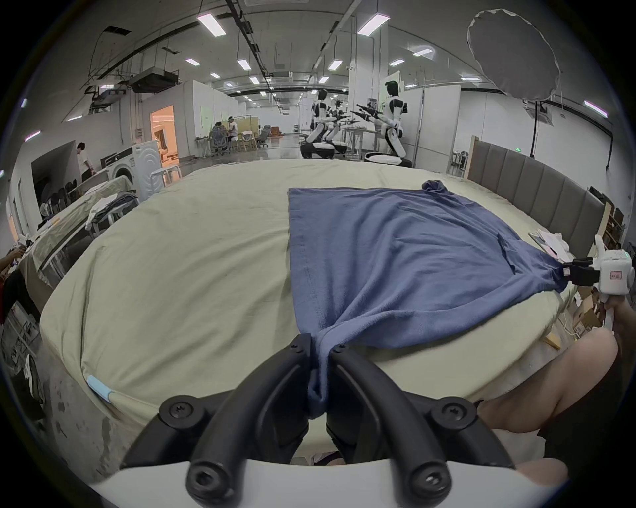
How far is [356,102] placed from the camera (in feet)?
15.192

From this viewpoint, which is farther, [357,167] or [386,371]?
[357,167]

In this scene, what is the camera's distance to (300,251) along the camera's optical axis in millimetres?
254

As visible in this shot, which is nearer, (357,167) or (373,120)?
(357,167)

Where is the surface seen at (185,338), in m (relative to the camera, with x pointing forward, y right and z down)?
(0.143, -0.130, 0.083)

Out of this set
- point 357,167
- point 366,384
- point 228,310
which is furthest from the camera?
point 357,167

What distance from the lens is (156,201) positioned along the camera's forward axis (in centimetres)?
49.2

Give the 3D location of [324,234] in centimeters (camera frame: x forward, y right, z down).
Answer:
(28.9, 1.0, -3.2)

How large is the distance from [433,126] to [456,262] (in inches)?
140.63

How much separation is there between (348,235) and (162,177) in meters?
2.509

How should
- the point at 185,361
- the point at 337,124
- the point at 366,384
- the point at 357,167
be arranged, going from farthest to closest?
the point at 337,124
the point at 357,167
the point at 185,361
the point at 366,384

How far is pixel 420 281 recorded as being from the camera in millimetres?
207

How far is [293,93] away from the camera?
18.564 ft

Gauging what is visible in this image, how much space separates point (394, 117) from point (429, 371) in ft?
9.673

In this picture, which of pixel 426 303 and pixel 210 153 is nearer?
pixel 426 303

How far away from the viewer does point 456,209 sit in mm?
438

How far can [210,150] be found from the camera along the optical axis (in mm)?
5506

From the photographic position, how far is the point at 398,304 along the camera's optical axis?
0.182 m

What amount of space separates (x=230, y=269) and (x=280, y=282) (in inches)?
2.86

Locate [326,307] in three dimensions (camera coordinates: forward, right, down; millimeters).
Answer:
(177, 8, 51)

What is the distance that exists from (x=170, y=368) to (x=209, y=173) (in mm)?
921

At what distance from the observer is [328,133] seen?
4.518m

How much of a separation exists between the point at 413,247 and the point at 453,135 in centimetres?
316.0
